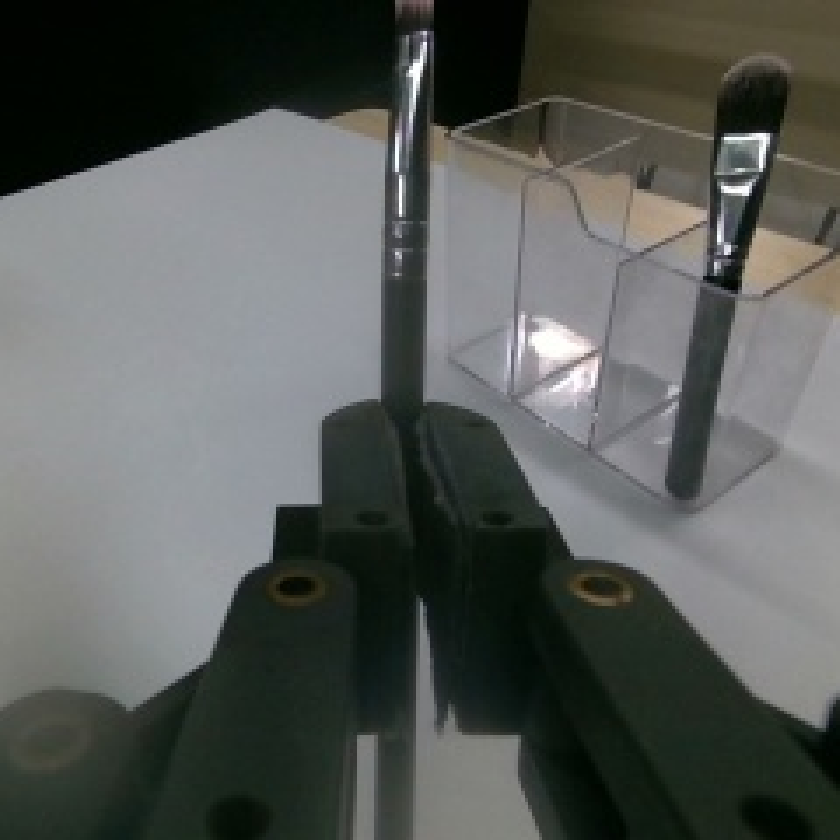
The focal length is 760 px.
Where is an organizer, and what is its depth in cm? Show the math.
Position in the image: (554, 250)
Opposite edges: (450, 235), (812, 356)
Span in pixels = sqrt((812 - 450)**2 + (356 - 235)**2) = 382 px
Physical span ~ 13.0 cm
Depth = focal length * physical span / span in pixels = 760 * 13.0 / 382 = 25.9 cm
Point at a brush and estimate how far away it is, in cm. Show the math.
Position in the image: (754, 82)
Opposite edges: (667, 488), (762, 57)
Span in pixels = sqrt((762 - 667)**2 + (488 - 57)**2) = 441 px
Physical span ~ 13.8 cm
Depth = focal length * physical span / span in pixels = 760 * 13.8 / 441 = 23.8 cm
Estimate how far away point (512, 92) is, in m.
1.33
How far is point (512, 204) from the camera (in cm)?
26.0
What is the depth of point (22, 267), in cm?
44.7
